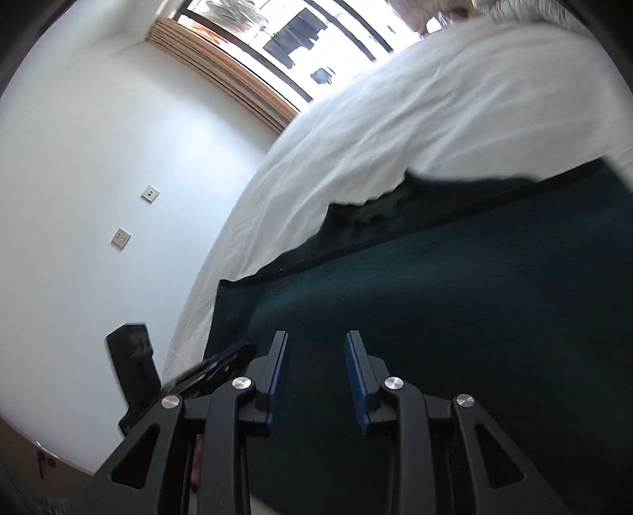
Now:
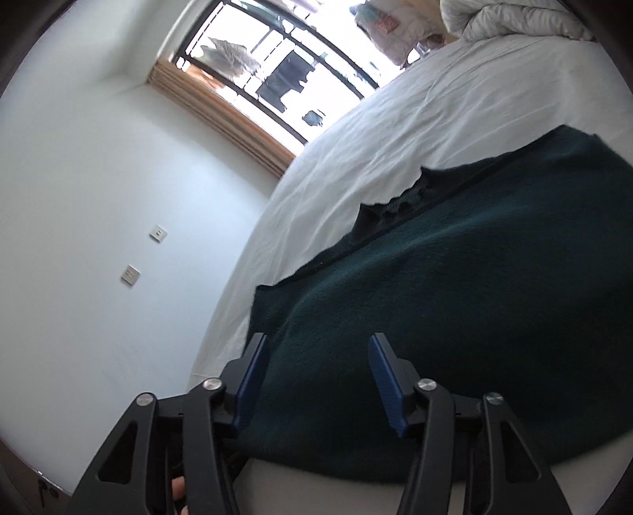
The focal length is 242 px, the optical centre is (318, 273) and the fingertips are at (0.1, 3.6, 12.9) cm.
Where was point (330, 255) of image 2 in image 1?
[291, 261]
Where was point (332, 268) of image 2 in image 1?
[289, 281]
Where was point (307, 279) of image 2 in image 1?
[265, 285]
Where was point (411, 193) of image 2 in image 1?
[390, 200]
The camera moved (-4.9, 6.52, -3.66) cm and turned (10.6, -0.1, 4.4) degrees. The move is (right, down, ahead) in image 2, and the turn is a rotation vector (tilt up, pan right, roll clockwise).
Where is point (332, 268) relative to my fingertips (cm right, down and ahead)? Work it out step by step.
In image 1: (289, 281)
Lens distortion: small
Without the rotation = (289, 281) rotated by (-10.6, 0.1, -4.4) degrees = (291, 329)
Disparity in y = 329 - 268 = 61 px
Pixels from centre = 329 - 273 = 56 px
Depth = (focal length * move down - pixels from centre * move ahead) / disparity = (242 * 6.52 - 56 * (-3.66)) / 61 = (1577.84 - (-204.96)) / 61 = 1782.8 / 61 = 29.2 cm
Right of the camera = (x - centre x) * depth / focal length = (332 - 318) * 29.2 / 242 = 1.7 cm
Down from the camera = (y - centre y) * depth / focal length = (268 - 273) * 29.2 / 242 = -0.6 cm
From the fingertips = (right, down, depth) - fingertips = (1.7, -0.6, 29.2) - (0.1, 3.6, 12.9) = (1.6, -4.2, 16.3) cm
Would the fingertips close on that exact spot? no
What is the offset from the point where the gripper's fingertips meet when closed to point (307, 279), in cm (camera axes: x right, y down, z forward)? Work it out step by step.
In image 1: (265, 285)
Lens distortion: small
Without the rotation = (265, 285) rotated by (-10.6, 0.1, -4.4) degrees = (267, 335)
Disparity in y = 335 - 279 = 56 px
Pixels from centre = 335 - 273 = 62 px
Depth = (focal length * move down - pixels from centre * move ahead) / disparity = (242 * 6.52 - 62 * (-3.66)) / 56 = (1577.84 - (-226.92)) / 56 = 1804.76 / 56 = 32.2 cm
Right of the camera ≈ -1.6 cm
Down from the camera ≈ 0.7 cm
From the fingertips = (right, down, depth) - fingertips = (-1.6, 0.7, 32.2) - (0.1, 3.6, 12.9) = (-1.7, -2.9, 19.3) cm
Would the fingertips close on that exact spot? no
